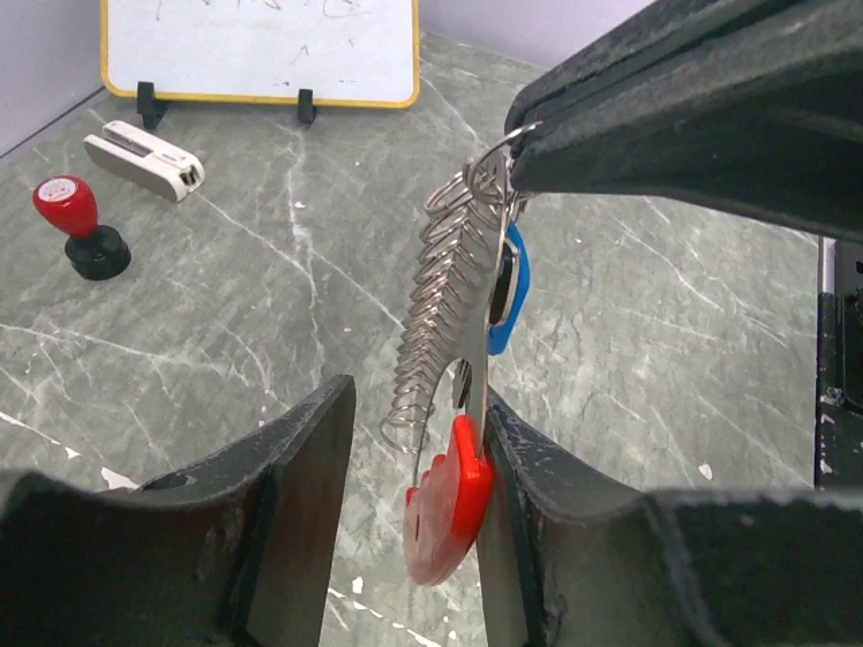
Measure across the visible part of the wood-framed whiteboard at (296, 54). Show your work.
Actual size ≈ 29.9 cm
Endpoints: (101, 54), (418, 54)
Apparent size = 418 - 101 = 317 px
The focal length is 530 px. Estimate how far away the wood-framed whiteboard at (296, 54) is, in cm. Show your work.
Depth = focal length * actual size / apparent size = 530 * 29.9 / 317 = 50.0 cm
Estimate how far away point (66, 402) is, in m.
0.349
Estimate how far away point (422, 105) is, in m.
0.568
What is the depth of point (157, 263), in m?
0.420
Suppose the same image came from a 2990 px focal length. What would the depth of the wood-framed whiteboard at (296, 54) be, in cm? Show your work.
Depth = focal length * actual size / apparent size = 2990 * 29.9 / 317 = 282.0 cm
